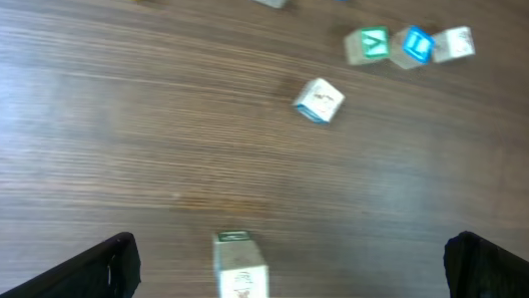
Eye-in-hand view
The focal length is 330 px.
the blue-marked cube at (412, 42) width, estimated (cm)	4
